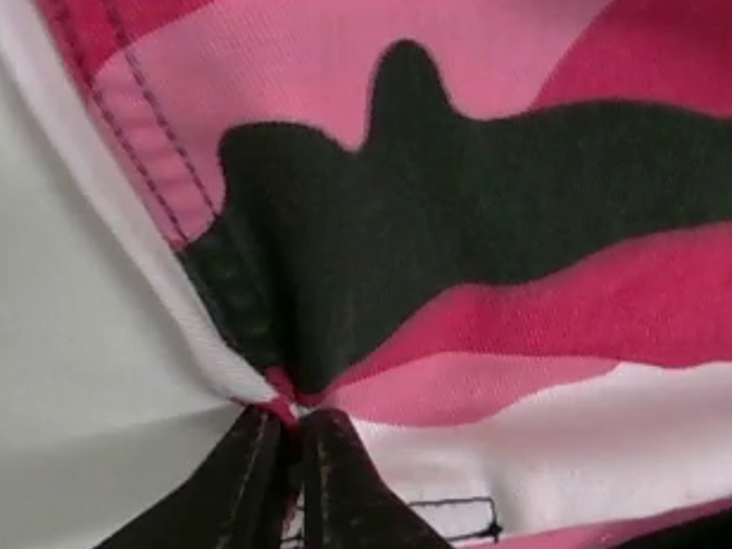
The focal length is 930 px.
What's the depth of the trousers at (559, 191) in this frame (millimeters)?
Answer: From where the picture was taken, the trousers at (559, 191) is about 143 mm away.
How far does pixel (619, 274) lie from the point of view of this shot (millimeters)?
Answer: The estimated depth of pixel (619, 274) from the camera is 151 mm.
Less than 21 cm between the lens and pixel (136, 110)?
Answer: yes
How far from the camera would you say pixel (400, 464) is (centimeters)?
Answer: Pixel (400, 464) appears at a camera distance of 14.8 cm.
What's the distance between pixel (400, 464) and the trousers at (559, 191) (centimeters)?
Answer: The distance separating pixel (400, 464) and the trousers at (559, 191) is roughly 4.9 cm.
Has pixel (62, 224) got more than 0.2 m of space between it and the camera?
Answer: no
